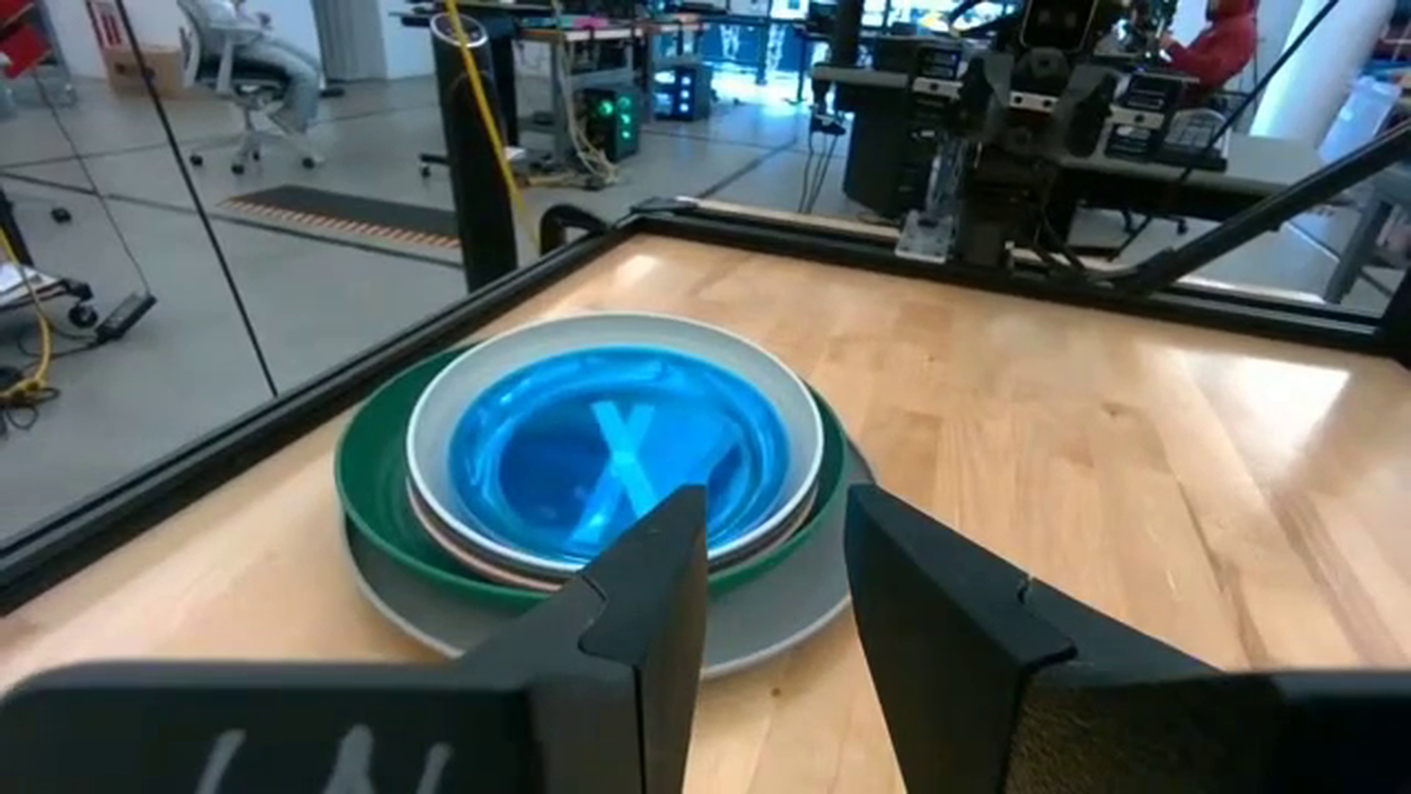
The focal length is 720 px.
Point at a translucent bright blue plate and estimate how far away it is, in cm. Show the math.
Pixel: (609, 426)
Edge pixels: (451, 472), (786, 432)
Span in the image = √((786 − 451)² + (472 − 432)²) = 337 px
Real span ≈ 16.1 cm
Depth = focal length × real span ÷ span in the image = 720 × 16.1 ÷ 337 = 34.4 cm
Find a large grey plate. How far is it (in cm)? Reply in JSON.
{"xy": [777, 609], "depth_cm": 29.3}
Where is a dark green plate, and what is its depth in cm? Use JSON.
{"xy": [369, 466], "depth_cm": 34.0}
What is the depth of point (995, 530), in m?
0.377
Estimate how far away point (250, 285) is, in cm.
285.6
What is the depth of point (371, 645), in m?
0.289
